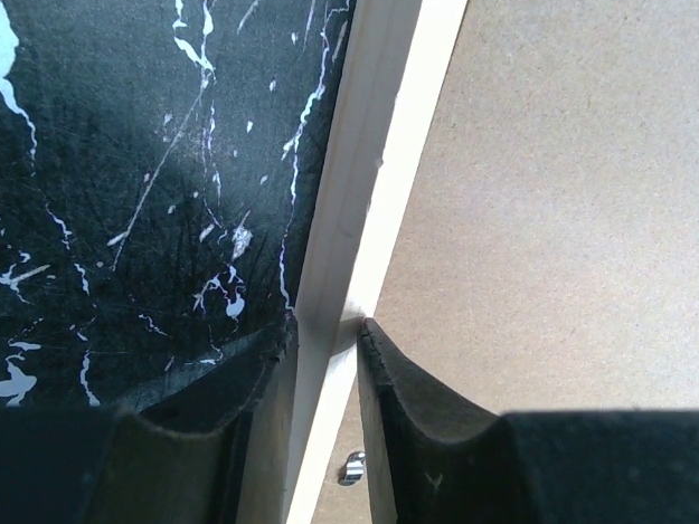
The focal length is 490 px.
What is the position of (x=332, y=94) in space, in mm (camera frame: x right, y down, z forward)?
(-4, -42, 122)

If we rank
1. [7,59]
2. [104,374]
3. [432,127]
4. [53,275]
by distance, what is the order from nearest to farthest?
[7,59], [53,275], [104,374], [432,127]

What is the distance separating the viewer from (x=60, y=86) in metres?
0.083

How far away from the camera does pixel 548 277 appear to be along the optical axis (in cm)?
20.0

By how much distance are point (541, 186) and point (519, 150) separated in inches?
0.75

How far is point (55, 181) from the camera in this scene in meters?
0.090

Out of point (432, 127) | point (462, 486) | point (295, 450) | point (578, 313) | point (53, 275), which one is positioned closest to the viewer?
point (462, 486)

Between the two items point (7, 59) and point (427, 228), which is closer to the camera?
point (7, 59)

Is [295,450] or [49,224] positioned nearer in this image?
[49,224]

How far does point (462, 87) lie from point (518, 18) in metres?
0.024

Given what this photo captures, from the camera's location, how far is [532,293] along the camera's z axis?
20.1 centimetres

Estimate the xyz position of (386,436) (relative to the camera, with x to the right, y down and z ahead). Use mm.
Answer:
(6, 27, 76)

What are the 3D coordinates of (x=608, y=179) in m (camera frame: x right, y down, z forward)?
(0.098, -0.031, 0.185)

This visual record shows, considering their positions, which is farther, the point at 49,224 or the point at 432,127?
the point at 432,127

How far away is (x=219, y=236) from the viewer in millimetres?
122

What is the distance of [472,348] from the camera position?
0.204 meters

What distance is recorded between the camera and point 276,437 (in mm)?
102

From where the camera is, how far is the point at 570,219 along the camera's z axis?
0.187 metres

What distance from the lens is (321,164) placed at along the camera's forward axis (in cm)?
13.2

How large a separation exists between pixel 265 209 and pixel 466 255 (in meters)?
0.083

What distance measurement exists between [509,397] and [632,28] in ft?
0.524

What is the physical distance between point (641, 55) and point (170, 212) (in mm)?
159

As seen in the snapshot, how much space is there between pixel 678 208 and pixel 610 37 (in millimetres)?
92
